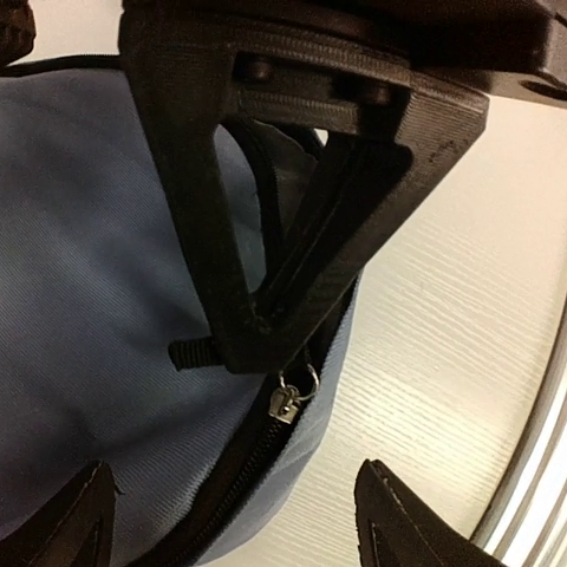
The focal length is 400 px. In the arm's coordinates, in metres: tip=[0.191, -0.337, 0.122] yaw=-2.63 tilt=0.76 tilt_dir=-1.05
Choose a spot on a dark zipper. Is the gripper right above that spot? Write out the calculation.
Dark zipper: pixel (256, 461)
Where the gripper would land: (242, 463)
Offset right in the picture: about 0.005 m
Offset up in the picture: about 0.001 m
Picture right, in the arm's axes = (cos(yaw), sin(yaw)) = (cos(-2.63), sin(-2.63)) = (-0.872, -0.490)
Picture up, in the arm's axes = (-sin(yaw), cos(yaw)) = (0.490, -0.872)
Move = offset right * picture right + offset up * picture up = 0.005 * (-0.872, -0.490) + 0.001 * (0.490, -0.872) = (-0.004, -0.003) m
New position = tip + move = (0.191, -0.337) + (-0.004, -0.003) = (0.187, -0.340) m
Distance to move = sqrt((-0.004)^2 + (-0.003)^2) = 0.005 m
Lined up (within 0.02 m)? 0.005 < 0.02, so yes
